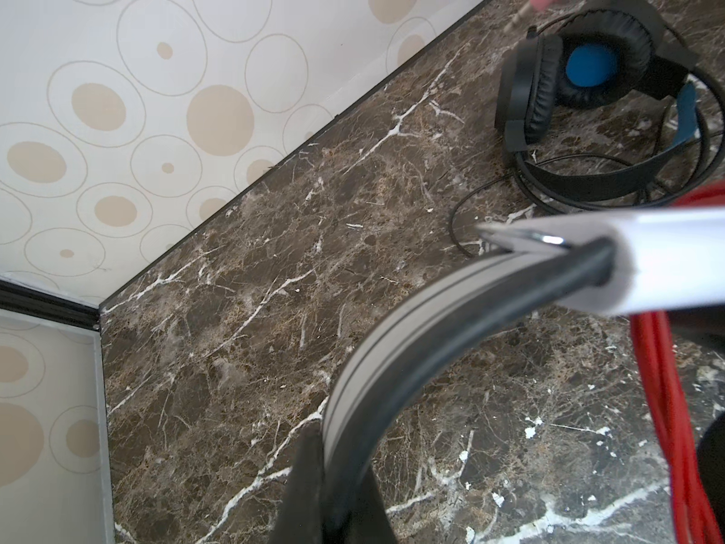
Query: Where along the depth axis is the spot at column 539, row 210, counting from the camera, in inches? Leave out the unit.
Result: 14.9
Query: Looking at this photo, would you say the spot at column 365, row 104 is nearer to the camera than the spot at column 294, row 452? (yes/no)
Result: No.
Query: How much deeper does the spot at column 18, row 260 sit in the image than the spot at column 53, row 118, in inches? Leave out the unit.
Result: 3.2
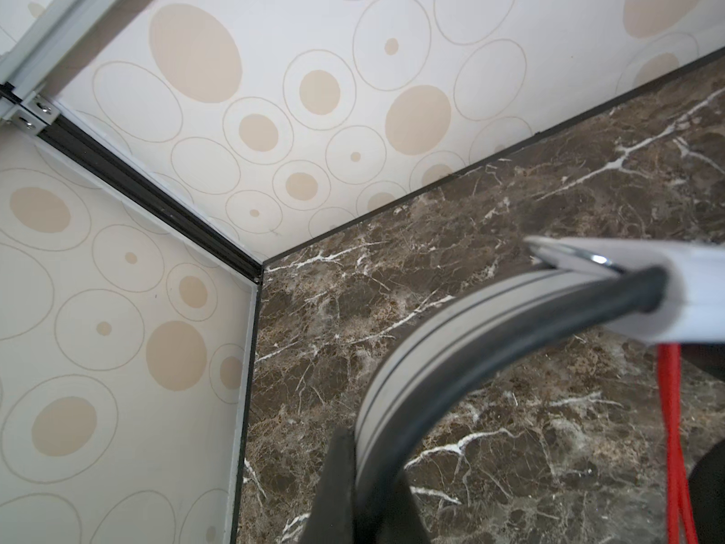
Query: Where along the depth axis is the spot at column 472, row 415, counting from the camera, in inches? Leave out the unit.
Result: 13.7
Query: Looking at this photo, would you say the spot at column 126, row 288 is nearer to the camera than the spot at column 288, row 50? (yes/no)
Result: No.
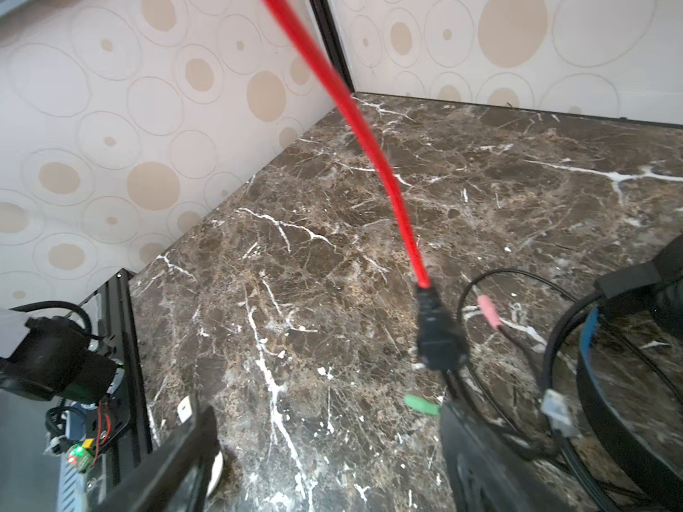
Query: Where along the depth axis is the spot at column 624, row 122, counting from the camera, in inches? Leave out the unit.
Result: 15.1
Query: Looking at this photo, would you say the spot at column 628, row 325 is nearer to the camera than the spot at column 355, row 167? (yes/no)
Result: Yes.
